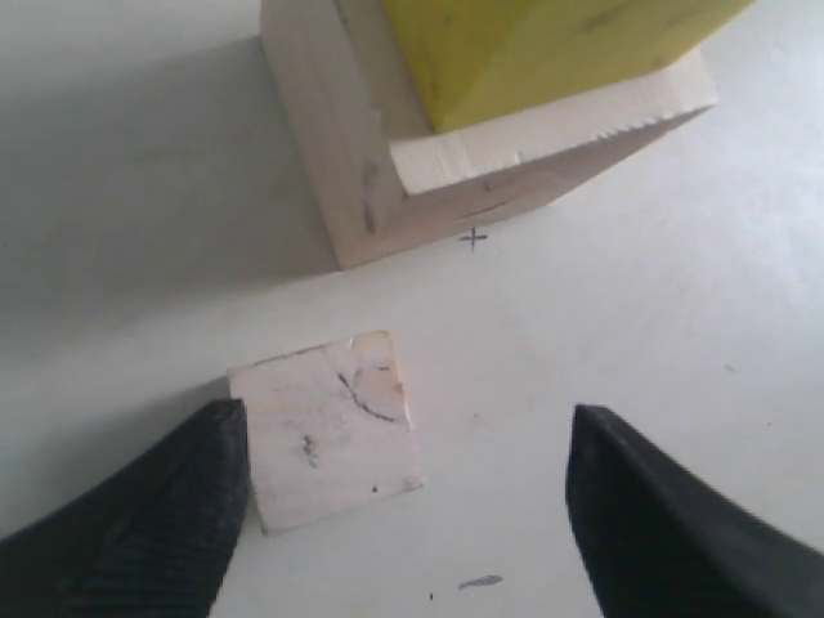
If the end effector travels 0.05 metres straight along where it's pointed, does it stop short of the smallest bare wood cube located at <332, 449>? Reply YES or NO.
NO.

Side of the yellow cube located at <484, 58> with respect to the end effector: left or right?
right

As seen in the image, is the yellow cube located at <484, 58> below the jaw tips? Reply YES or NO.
NO.

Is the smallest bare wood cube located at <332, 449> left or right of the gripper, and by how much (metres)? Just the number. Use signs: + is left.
+0.020

